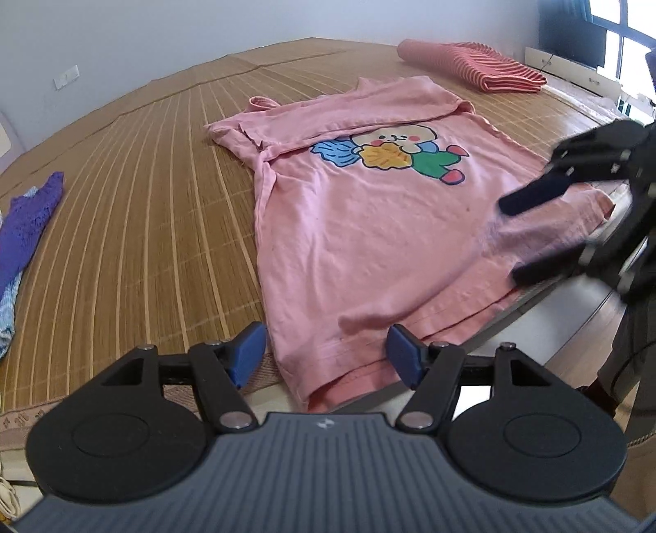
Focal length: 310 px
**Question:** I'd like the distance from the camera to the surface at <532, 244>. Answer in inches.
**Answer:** approx. 8.3 inches

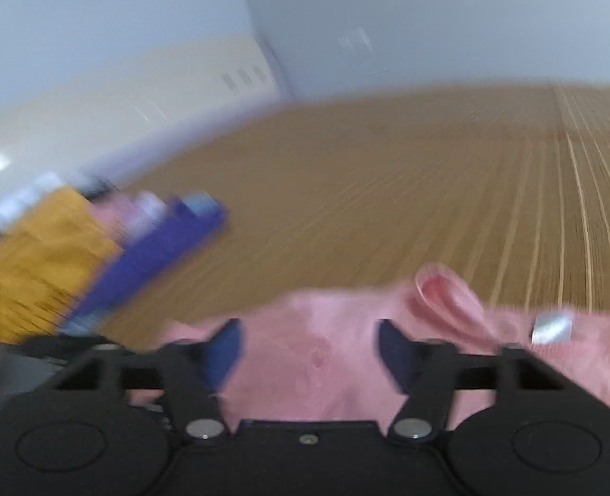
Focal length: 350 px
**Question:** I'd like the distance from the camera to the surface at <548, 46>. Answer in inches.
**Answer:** approx. 40.9 inches

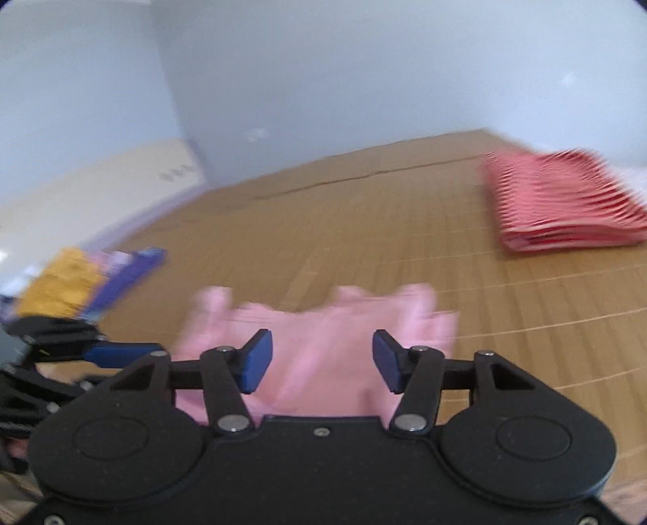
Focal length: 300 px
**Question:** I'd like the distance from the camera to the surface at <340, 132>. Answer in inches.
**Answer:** approx. 66.9 inches

